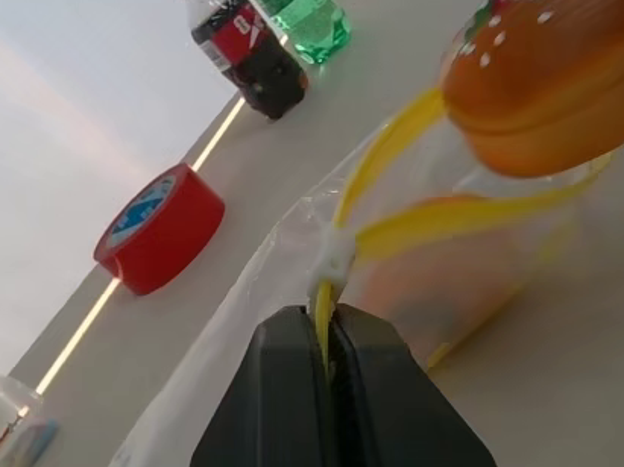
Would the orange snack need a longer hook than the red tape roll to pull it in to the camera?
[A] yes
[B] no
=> [B]
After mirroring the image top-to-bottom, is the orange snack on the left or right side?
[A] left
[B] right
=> [B]
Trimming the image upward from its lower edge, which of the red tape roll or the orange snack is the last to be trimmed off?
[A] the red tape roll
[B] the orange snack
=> [B]
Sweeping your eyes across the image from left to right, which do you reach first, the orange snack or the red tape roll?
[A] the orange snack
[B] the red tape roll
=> [B]
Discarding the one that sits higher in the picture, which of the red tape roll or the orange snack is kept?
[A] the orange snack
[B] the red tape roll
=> [B]
